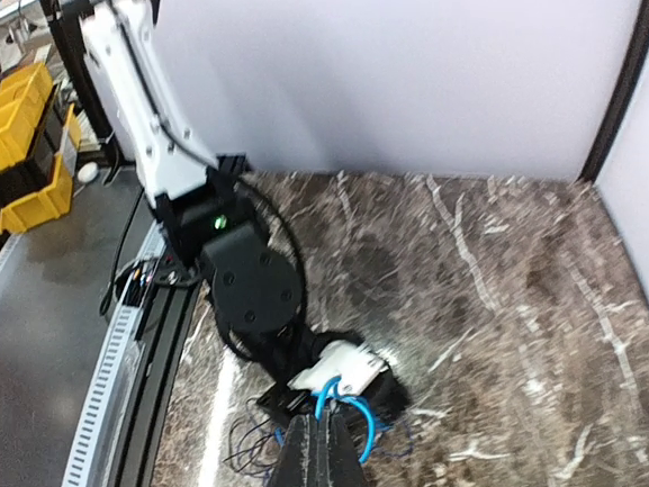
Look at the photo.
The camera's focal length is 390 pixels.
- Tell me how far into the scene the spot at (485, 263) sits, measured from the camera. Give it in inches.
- I'd say 21.5 inches.
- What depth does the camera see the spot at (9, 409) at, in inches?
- Approximately 15.9 inches.
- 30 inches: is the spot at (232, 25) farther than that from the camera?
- no
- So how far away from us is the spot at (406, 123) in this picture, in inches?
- 25.9 inches.
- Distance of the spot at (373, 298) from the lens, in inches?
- It's 20.5 inches away.
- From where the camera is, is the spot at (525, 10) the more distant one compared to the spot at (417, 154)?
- no
